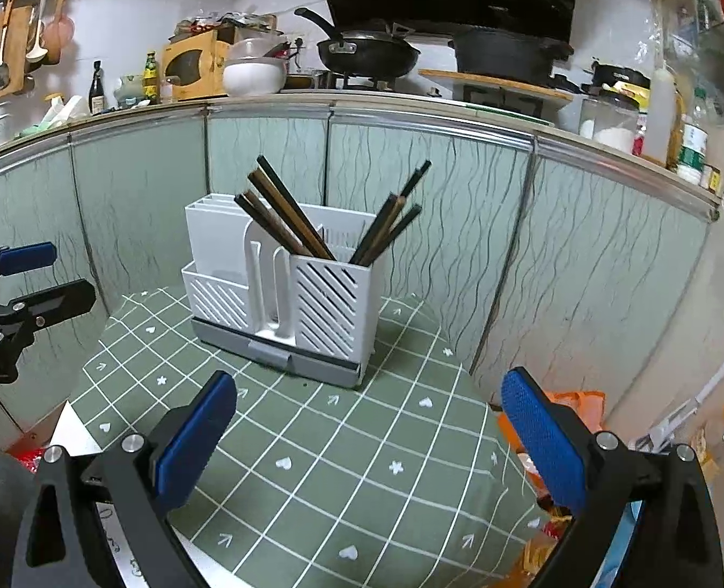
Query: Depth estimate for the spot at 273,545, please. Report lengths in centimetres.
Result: 21.5 cm.
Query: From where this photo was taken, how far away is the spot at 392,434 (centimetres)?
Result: 33.0 cm from the camera.
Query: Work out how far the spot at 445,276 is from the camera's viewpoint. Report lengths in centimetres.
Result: Close to 72.8 cm.
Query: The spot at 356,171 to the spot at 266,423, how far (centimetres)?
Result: They're about 57.3 cm apart.
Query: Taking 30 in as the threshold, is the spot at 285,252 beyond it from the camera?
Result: No
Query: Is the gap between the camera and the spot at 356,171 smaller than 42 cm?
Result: No
